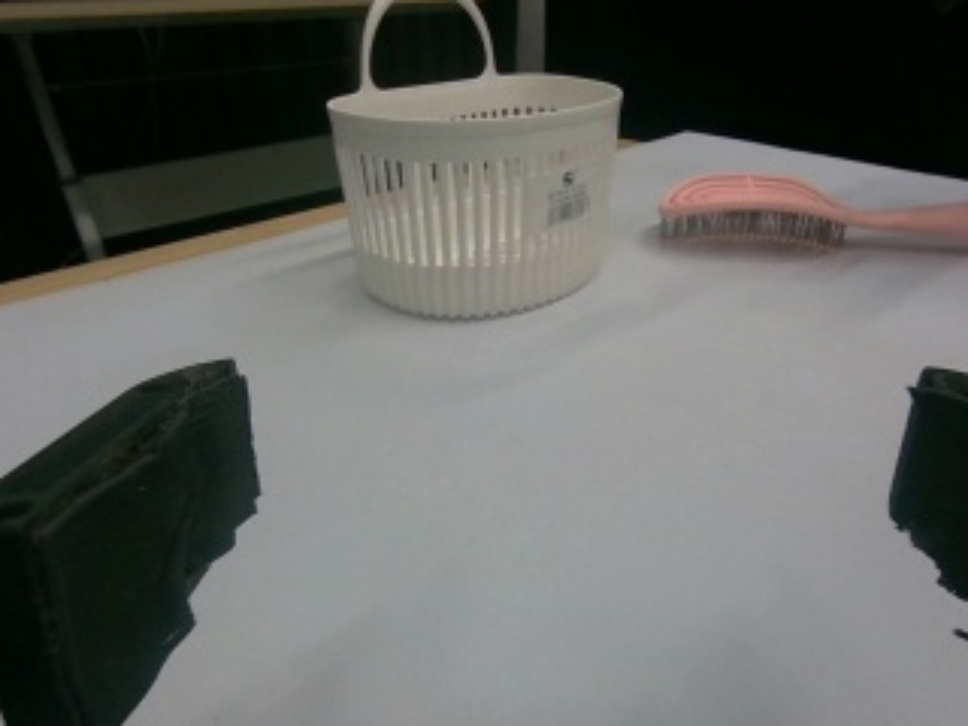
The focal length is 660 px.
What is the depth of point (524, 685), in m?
0.168
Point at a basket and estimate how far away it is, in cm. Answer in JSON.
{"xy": [473, 189], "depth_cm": 30.5}
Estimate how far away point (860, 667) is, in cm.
17.2
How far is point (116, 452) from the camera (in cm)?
6.6
